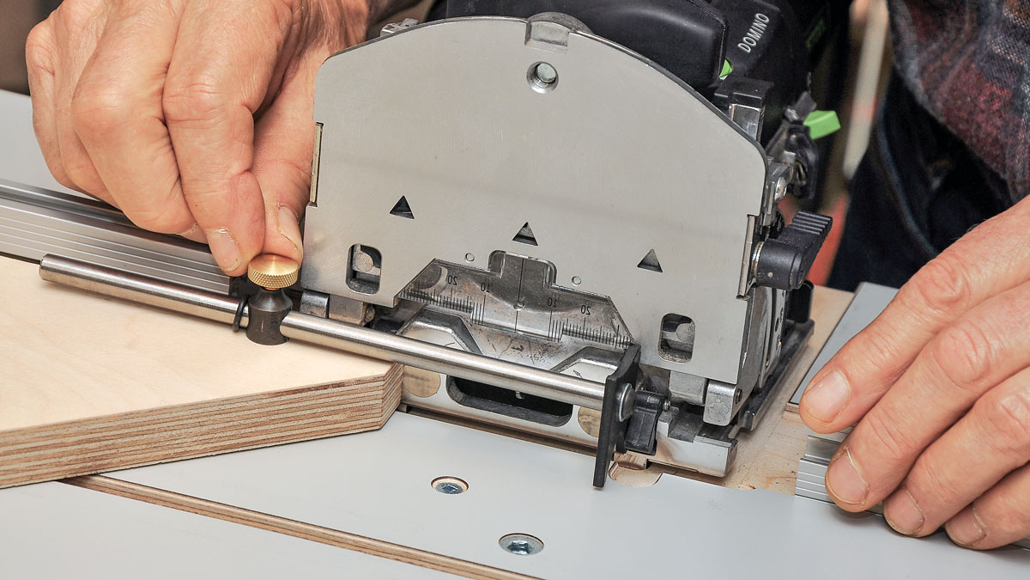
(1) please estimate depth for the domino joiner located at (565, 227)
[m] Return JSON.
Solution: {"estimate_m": 0.510}
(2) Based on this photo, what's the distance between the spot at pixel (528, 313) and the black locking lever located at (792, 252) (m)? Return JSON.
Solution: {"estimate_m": 0.090}
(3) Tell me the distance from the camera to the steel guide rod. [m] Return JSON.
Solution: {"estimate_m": 0.536}
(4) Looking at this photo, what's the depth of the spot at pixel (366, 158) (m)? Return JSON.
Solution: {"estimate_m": 0.526}
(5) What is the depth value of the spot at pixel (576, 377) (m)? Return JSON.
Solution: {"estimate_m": 0.511}
